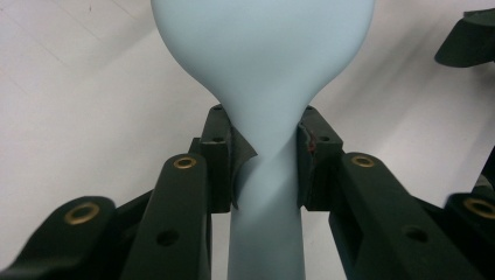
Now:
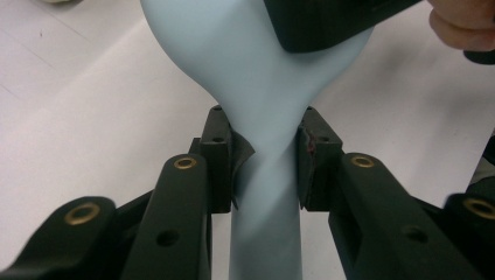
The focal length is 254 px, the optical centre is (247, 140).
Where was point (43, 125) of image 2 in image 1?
[90, 94]
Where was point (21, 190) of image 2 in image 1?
[68, 154]
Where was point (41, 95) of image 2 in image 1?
[89, 65]
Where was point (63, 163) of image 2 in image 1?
[109, 132]
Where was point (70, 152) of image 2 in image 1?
[116, 122]
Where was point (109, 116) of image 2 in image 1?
[154, 92]
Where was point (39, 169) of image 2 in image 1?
[85, 136]
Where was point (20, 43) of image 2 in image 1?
[69, 15]
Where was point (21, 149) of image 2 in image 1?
[68, 115]
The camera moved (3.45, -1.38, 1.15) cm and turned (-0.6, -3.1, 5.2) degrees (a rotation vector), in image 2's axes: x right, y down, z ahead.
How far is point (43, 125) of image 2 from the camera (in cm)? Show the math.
Same point in image 1: (90, 94)
Lens distortion: small
With the camera's turn undone = (90, 94) rotated by (0.6, 3.1, -5.2) degrees = (105, 106)
Disparity in x = 105 - 43 = 62 px
Pixels from centre = 105 - 247 = -142 px
Depth = (focal length * move right - pixels from centre * move ahead) / disparity = (254 * 3.45 - (-142) * 1.15) / 62 = (876.3 - (-163.3)) / 62 = 1039.6 / 62 = 16.8 cm
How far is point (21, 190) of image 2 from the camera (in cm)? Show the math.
Same point in image 1: (68, 154)
Lens distortion: small
With the camera's turn undone = (68, 154) rotated by (0.6, 3.1, -5.2) degrees = (90, 166)
Disparity in x = 90 - 21 = 69 px
Pixels from centre = 90 - 247 = -157 px
Depth = (focal length * move right - pixels from centre * move ahead) / disparity = (254 * 3.45 - (-157) * 1.15) / 69 = (876.3 - (-180.55)) / 69 = 1056.85 / 69 = 15.3 cm
